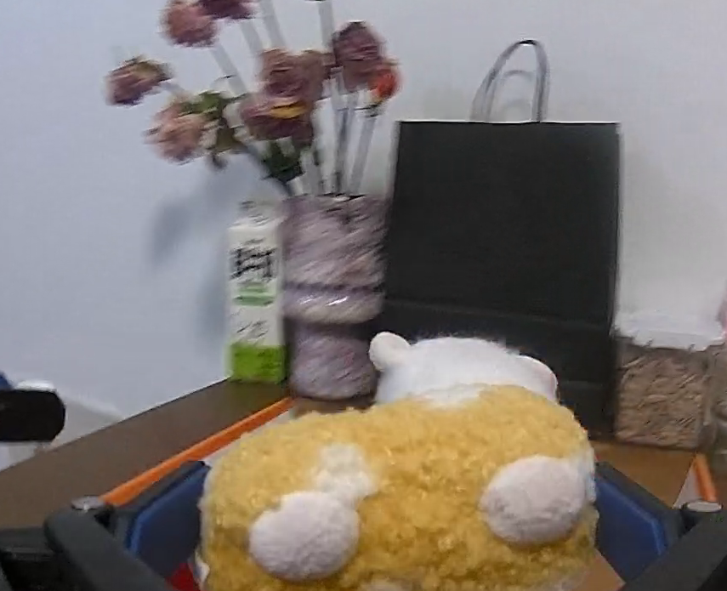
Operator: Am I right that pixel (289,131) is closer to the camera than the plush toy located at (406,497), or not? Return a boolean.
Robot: false
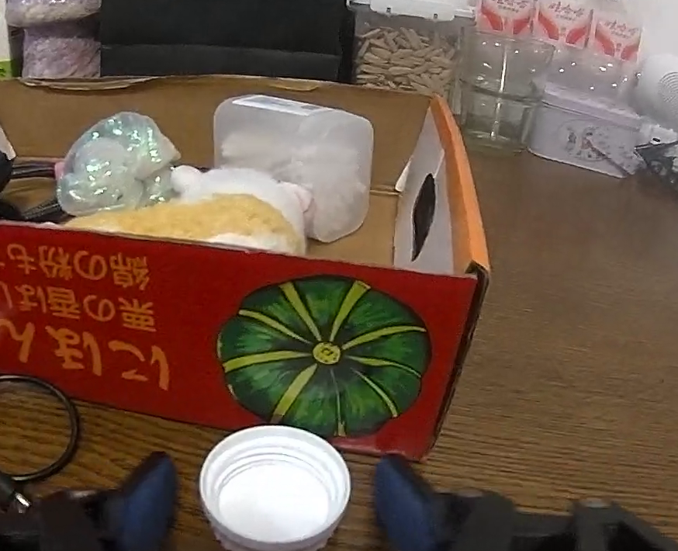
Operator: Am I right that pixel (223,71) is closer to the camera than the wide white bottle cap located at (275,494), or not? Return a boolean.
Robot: false
